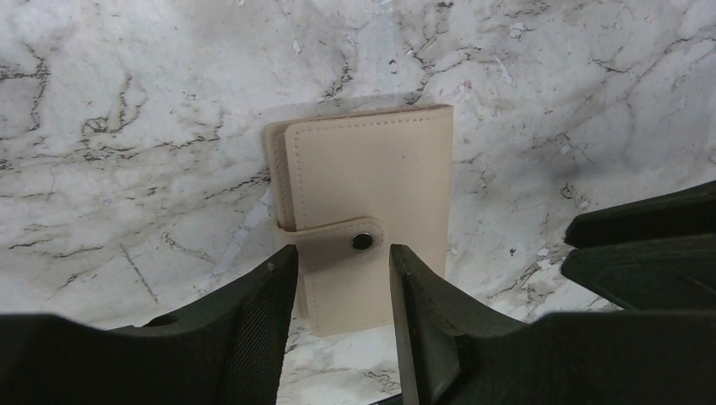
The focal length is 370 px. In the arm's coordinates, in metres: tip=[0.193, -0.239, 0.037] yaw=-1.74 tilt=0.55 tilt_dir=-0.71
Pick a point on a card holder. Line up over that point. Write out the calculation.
Card holder: pixel (361, 164)
Going straight down, the gripper lands at: (337, 241)
Gap right in the image ≈ 0.012 m
Gap up in the image ≈ 0.032 m
Image right, in the arm's axes = (cos(yaw), sin(yaw)) = (cos(-1.74), sin(-1.74)) = (-0.168, -0.986)
Image up, in the arm's axes = (-sin(yaw), cos(yaw)) = (0.986, -0.168)
Move = gap right × image right + gap up × image up = 0.012 × (-0.168, -0.986) + 0.032 × (0.986, -0.168) = (0.030, -0.017) m
Target = tip + move = (0.193, -0.239) + (0.030, -0.017) = (0.223, -0.256) m
Length of the move = √(0.030² + (-0.017)²) = 0.034 m
Lined up to begin with (within 0.02 m)? 0.034 ≥ 0.02, so no
